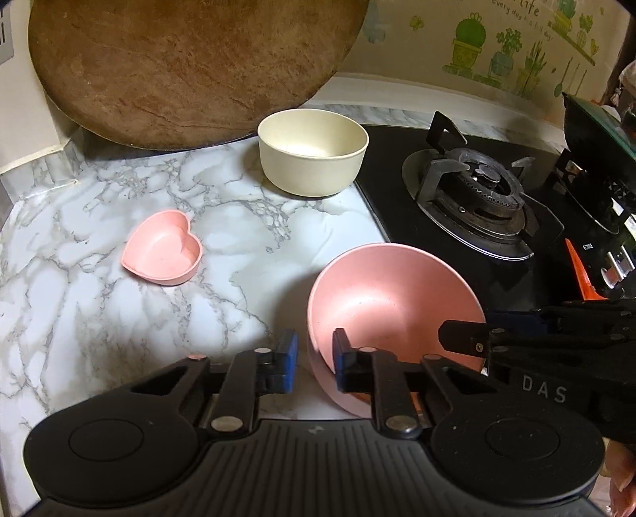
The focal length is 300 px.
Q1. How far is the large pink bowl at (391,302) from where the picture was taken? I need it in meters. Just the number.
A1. 0.205

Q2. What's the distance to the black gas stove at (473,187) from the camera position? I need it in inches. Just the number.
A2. 10.9

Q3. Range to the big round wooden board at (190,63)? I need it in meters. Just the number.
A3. 0.242

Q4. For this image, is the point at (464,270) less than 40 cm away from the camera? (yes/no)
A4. yes

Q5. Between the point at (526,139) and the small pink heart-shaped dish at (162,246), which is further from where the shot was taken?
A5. point at (526,139)

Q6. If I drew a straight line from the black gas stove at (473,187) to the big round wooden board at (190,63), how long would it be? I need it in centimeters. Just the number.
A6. 32.8

